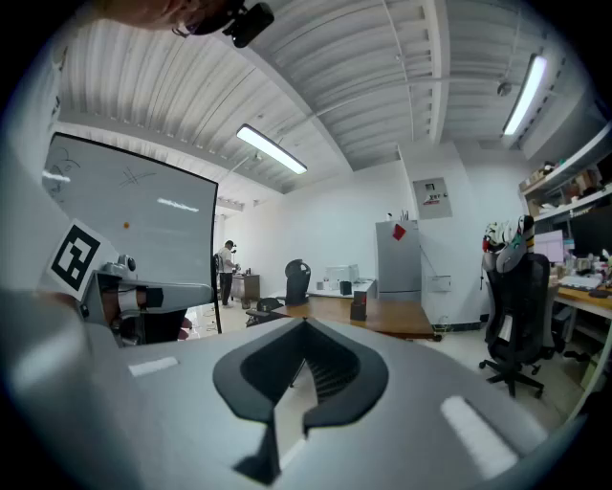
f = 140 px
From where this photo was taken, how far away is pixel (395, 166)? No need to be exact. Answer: 2.1m
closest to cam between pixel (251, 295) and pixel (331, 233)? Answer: pixel (331, 233)
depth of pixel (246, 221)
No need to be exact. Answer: 4.1m
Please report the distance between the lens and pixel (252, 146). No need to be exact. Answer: 2.0m
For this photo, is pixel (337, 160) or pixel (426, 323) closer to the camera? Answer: pixel (426, 323)
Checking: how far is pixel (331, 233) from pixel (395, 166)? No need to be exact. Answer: 1.7m
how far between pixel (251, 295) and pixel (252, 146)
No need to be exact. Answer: 3.3m
